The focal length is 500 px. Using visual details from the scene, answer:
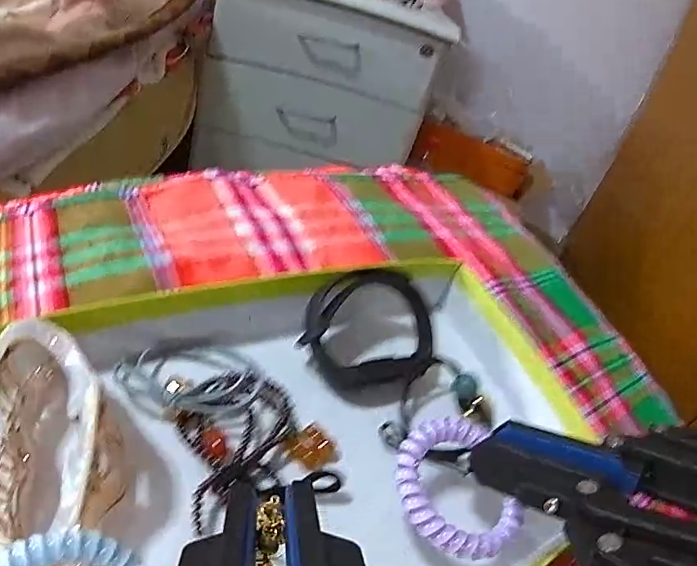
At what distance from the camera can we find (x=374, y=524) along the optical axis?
0.570ft

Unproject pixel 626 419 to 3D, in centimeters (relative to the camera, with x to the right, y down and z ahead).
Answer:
(17.9, 7.7, 27.5)

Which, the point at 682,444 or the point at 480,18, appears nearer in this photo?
the point at 682,444

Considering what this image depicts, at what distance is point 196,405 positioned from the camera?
0.177 m

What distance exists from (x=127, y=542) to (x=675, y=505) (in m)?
0.194

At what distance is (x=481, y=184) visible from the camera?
1.134 metres

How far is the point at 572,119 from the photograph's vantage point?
1.218 m

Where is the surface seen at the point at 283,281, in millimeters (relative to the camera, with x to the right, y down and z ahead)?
(-28, -1, 215)

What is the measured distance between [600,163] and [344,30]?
892 millimetres

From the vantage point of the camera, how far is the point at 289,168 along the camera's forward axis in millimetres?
901

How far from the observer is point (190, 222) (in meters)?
0.262

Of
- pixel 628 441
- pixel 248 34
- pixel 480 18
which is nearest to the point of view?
pixel 628 441

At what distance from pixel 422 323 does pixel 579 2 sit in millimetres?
1236

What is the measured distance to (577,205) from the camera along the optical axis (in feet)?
4.500

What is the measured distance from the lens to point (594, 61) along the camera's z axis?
44.15 inches

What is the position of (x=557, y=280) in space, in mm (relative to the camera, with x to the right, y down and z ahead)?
(159, -7, 359)

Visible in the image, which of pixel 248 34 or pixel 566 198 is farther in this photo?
pixel 566 198

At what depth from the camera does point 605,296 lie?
114.3cm

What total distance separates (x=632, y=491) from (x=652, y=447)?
0.067 feet

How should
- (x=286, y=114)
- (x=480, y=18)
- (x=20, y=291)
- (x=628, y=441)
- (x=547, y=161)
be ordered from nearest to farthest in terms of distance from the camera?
(x=628, y=441) → (x=20, y=291) → (x=286, y=114) → (x=480, y=18) → (x=547, y=161)

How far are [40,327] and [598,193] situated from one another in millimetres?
1444

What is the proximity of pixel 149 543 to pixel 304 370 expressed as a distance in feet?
0.333
